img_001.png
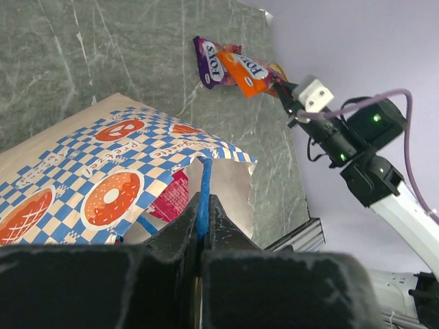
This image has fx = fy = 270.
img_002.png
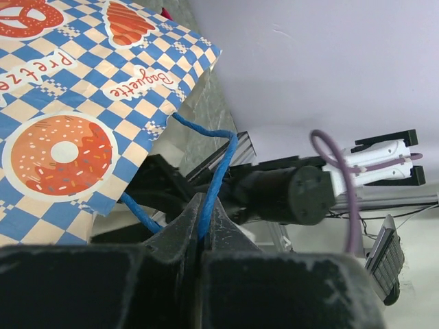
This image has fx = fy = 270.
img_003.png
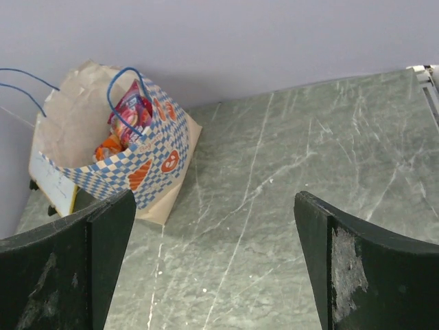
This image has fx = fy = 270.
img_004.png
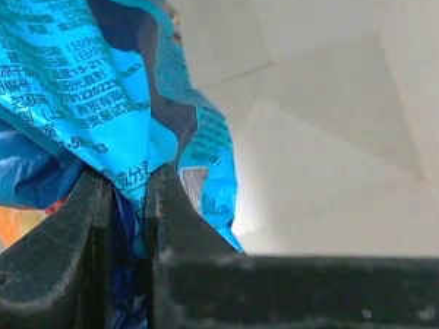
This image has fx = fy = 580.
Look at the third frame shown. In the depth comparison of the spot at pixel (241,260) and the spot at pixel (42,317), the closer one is the spot at pixel (42,317).
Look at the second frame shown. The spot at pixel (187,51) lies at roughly 227 mm from the camera.
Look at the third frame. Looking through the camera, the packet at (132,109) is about 576 mm away.
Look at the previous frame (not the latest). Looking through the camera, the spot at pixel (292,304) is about 478 mm away.
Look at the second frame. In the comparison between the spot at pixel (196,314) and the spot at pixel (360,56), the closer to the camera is the spot at pixel (196,314).
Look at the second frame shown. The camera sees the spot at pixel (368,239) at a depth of 838 mm.
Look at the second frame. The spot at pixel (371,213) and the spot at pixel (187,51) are 791 mm apart.
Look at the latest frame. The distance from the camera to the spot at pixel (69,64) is 127 mm.
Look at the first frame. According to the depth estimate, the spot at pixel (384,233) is 792 mm from the camera.
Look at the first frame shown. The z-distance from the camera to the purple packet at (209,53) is 637 mm.
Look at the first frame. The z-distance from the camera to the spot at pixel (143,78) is 552 mm.
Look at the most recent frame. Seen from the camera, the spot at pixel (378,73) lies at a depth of 322 mm.
